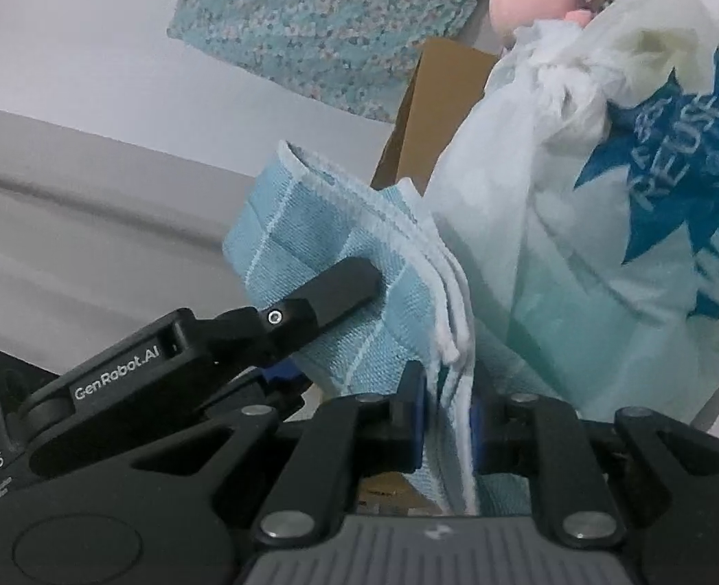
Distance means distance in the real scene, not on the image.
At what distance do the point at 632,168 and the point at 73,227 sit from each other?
2094 mm

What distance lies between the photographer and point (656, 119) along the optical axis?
13.4cm

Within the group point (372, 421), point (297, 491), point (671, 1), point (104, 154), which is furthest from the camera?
point (104, 154)

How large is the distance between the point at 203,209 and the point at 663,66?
187.5cm

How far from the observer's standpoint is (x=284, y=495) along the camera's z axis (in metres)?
0.066

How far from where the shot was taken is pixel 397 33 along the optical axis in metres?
1.780

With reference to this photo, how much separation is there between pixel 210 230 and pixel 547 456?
6.338ft

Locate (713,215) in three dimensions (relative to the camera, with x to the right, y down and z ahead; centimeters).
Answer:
(10.1, -2.1, 12.0)

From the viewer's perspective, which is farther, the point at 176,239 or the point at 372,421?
the point at 176,239

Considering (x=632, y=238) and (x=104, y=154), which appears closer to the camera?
(x=632, y=238)

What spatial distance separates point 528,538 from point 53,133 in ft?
7.246

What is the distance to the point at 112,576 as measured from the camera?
47mm

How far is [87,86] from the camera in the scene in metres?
1.957

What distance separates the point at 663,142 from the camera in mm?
128

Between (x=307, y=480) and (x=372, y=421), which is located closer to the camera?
(x=307, y=480)

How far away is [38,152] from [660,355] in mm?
2243

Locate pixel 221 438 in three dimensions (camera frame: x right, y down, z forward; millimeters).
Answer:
(-25, 26, 86)

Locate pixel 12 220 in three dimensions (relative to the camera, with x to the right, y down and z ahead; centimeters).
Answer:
(-147.7, -26.5, 176.2)

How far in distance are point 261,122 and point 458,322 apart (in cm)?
204.4

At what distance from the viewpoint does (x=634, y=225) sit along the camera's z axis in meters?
0.135

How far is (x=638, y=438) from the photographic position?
2.87 inches

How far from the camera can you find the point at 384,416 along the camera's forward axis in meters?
0.098

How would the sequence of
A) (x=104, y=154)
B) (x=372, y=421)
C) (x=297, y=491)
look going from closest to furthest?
1. (x=297, y=491)
2. (x=372, y=421)
3. (x=104, y=154)
